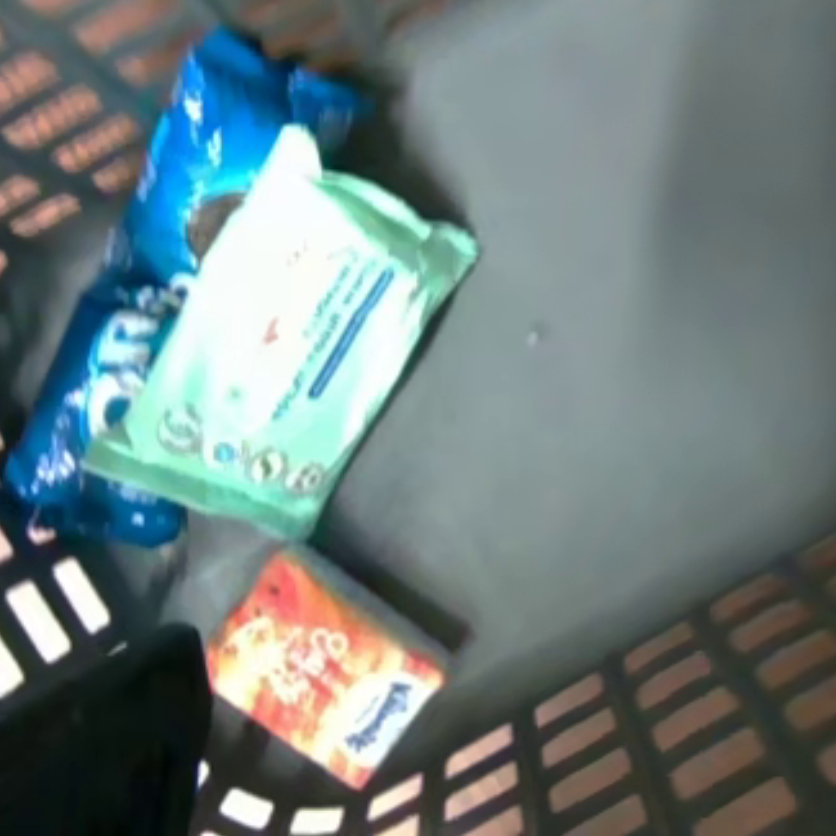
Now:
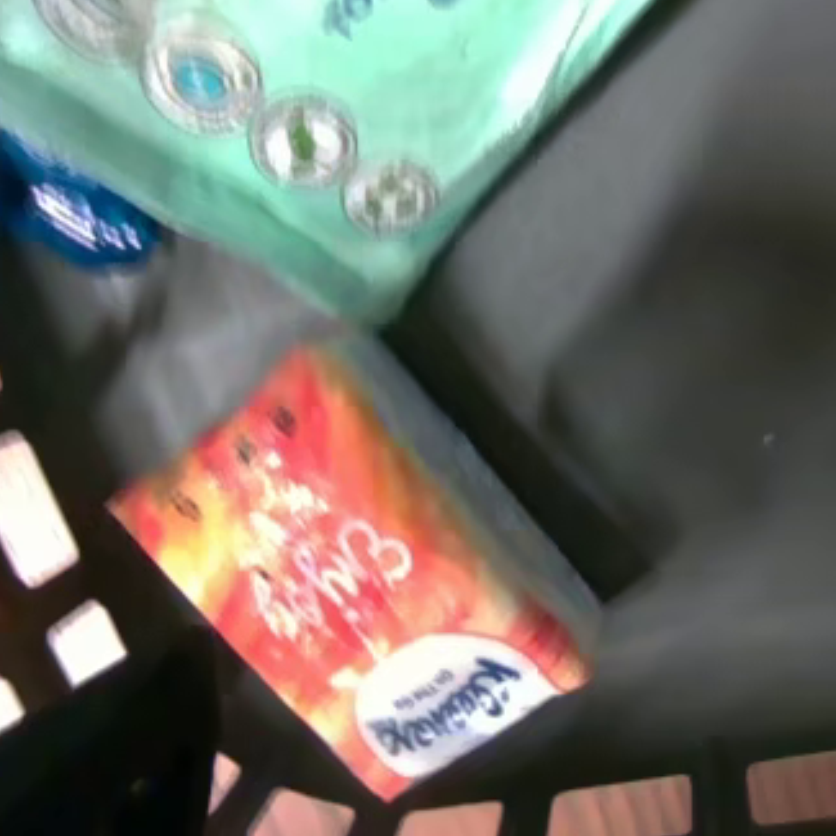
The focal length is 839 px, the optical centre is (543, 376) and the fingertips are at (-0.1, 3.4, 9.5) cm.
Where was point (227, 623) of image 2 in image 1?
[258, 708]
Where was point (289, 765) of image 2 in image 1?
[302, 794]
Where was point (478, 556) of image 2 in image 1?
[380, 633]
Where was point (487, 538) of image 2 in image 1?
[382, 625]
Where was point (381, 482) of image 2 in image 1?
[326, 607]
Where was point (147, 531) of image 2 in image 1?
[211, 668]
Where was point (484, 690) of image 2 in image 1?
[397, 700]
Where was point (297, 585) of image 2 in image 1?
[293, 672]
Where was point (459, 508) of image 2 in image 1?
[365, 613]
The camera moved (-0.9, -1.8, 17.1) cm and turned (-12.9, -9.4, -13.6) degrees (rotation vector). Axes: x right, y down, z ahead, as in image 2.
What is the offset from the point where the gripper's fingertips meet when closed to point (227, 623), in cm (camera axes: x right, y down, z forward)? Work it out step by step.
Same point in image 1: (258, 708)
Lens distortion: small
With the camera's turn undone = (258, 708) rotated by (12.9, 9.4, 13.6) degrees = (373, 444)
Shift in y = 444 - 623 = -179 px
Pixels from centre = 444 - 376 = 68 px
Depth = (focal length * move down - pixels from centre * move ahead) / shift = (839 * (-1.8) - 68 * 17.1) / (-179) = (-1510.2 - 1162.8) / (-179) = -2673 / (-179) = 14.9 cm
Right of the camera = (x - centre x) * depth / focal length = (227 - 543) * 14.9 / 839 = -5.6 cm
Down from the camera = (y - centre y) * depth / focal length = (623 - 376) * 14.9 / 839 = 4.4 cm
From the fingertips = (right, down, depth) - fingertips = (-5.6, 4.4, 14.9) - (-0.1, 3.4, 9.5) = (-5.5, 1.0, 5.4) cm
Between the fingers? no
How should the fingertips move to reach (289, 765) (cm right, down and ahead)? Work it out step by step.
Same point in image 1: (302, 794)
Lens distortion: small
With the camera's turn undone = (302, 794) rotated by (12.9, 9.4, 13.6) degrees = (397, 525)
Shift in y = 525 - 765 = -240 px
Pixels from centre = 525 - 376 = 149 px
Depth = (focal length * move down - pixels from centre * move ahead) / shift = (839 * (-1.8) - 149 * 17.1) / (-240) = (-1510.2 - 2547.9) / (-240) = -4058.1 / (-240) = 16.9 cm
Right of the camera = (x - centre x) * depth / focal length = (289 - 543) * 16.9 / 839 = -5.1 cm
Down from the camera = (y - centre y) * depth / focal length = (765 - 376) * 16.9 / 839 = 7.8 cm
From the fingertips = (right, down, depth) - fingertips = (-5.1, 7.8, 16.9) - (-0.1, 3.4, 9.5) = (-5.0, 4.4, 7.4) cm
Between the fingers? no
